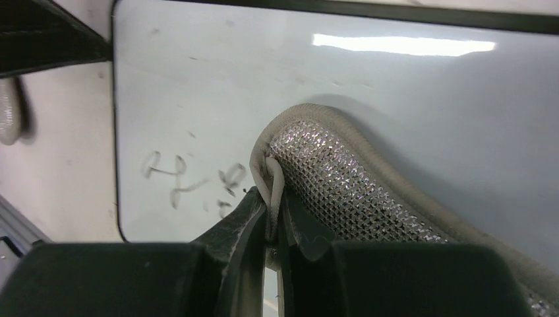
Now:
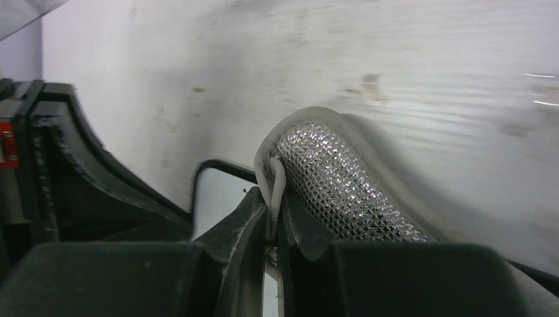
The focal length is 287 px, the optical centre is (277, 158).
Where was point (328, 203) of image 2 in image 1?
moved
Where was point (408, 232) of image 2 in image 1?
moved
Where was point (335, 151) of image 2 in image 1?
moved
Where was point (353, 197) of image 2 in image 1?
moved
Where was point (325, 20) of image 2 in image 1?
out of view
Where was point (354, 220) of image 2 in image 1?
moved
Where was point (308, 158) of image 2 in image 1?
moved
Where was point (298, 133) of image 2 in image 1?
moved
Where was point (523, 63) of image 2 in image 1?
out of view
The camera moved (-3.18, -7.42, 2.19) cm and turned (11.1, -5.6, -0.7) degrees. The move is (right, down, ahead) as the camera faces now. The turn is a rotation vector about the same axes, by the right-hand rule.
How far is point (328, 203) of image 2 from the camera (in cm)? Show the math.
Match in image 1: it moved, so can't triangulate
Estimated depth ≈ 12.1 cm
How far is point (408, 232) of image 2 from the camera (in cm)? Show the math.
Match in image 1: it moved, so can't triangulate
Estimated depth ≈ 10.5 cm
